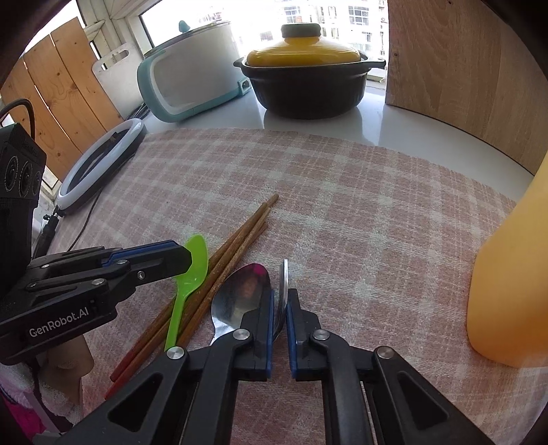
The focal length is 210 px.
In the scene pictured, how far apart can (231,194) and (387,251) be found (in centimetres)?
13.6

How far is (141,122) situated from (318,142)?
0.346m

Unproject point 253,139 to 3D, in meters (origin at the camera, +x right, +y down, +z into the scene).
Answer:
(-0.025, -0.110, 0.218)

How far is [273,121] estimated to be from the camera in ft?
0.776

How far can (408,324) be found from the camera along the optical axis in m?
0.105

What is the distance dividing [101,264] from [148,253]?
41mm

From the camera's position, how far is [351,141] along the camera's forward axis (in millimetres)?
192

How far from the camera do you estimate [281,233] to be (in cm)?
15.3

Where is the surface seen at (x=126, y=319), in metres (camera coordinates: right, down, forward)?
(-0.129, 0.071, 0.139)

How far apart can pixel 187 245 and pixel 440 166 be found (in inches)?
9.78

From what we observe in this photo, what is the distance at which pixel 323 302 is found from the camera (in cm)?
12.4

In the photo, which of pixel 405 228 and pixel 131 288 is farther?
pixel 405 228

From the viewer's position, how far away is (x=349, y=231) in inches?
5.68

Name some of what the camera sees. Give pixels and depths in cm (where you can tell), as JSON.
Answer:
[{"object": "ring light", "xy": [99, 160]}, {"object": "metal fork", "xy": [283, 284]}, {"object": "metal spoon", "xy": [239, 294], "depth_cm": 12.7}]

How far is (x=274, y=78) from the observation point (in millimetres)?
174

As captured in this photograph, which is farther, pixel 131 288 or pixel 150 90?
pixel 150 90

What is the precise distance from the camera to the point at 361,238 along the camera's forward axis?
5.52 inches

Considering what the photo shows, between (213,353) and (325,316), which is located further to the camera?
(325,316)
